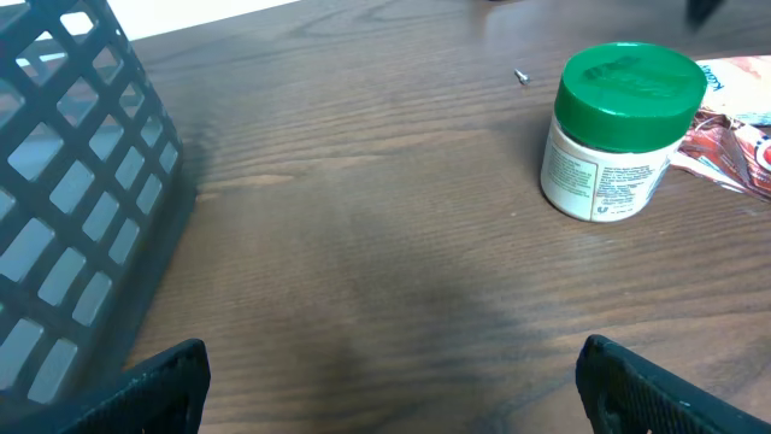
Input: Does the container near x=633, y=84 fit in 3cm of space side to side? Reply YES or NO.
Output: NO.
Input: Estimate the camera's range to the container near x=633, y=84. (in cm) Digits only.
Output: 19.3
